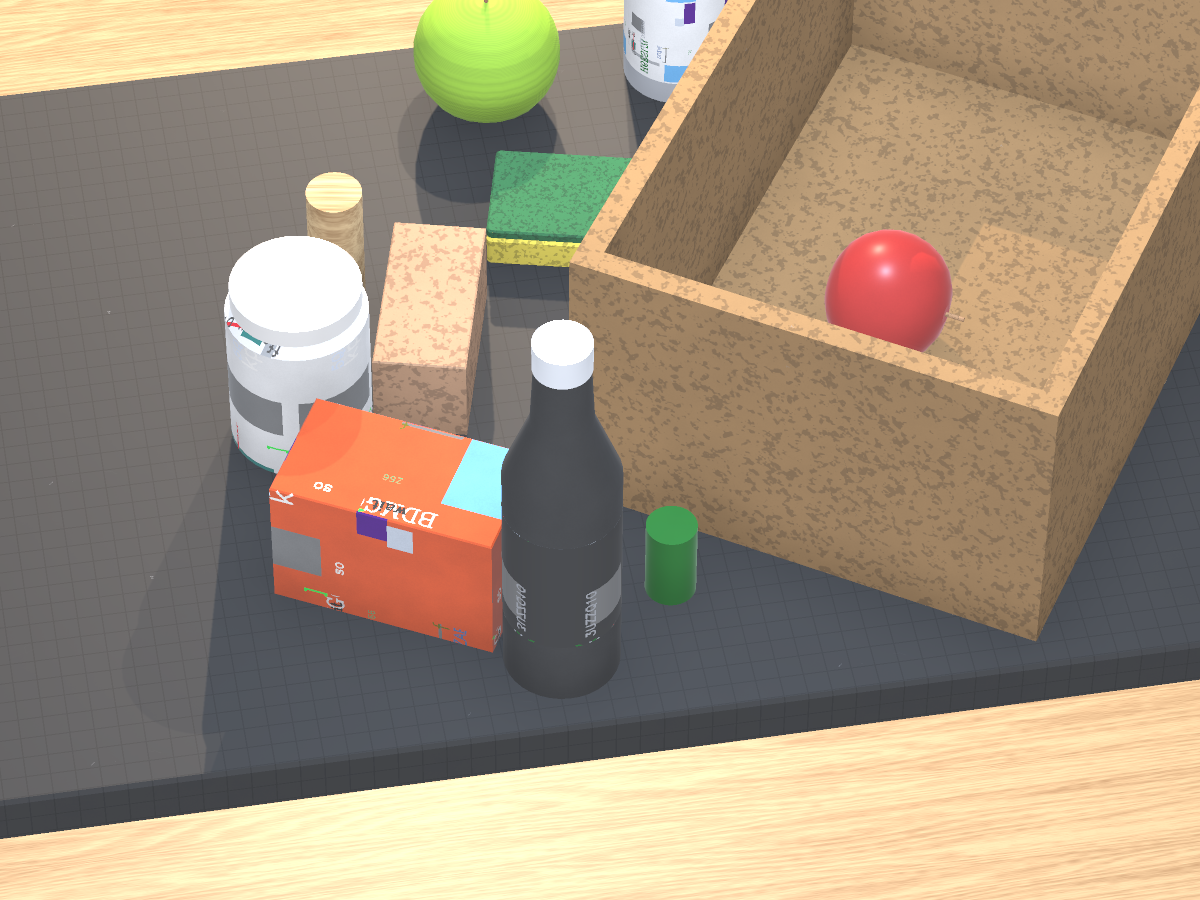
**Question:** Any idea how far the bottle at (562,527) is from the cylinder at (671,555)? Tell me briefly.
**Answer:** About 0.12 m, straight-line.

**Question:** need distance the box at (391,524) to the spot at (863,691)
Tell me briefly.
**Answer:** ~0.25 m

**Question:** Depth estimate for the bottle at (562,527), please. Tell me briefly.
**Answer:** 2.77 m from the camera.

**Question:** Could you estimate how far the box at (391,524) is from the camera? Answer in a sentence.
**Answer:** It's 2.84 m away.

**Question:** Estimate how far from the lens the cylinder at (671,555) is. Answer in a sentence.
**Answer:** That's 2.88 m.

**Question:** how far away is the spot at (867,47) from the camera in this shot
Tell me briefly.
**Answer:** 3.18 m or so.

